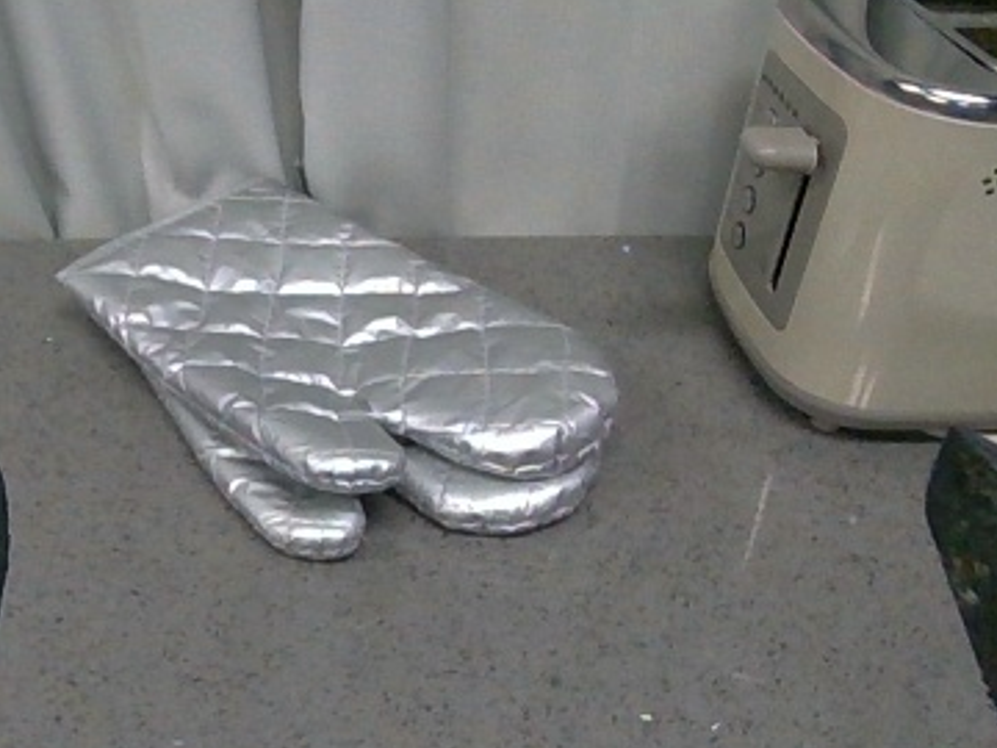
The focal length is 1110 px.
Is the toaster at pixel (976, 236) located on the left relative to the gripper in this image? No
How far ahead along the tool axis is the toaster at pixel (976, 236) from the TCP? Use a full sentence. The forward distance from the fingertips along the gripper's axis to the toaster at pixel (976, 236) is 32.4 cm.
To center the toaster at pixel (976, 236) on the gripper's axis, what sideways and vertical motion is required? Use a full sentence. Aligning the claw with the toaster at pixel (976, 236) in the tool frame takes 25.1 cm to the right and 15.2 cm down.
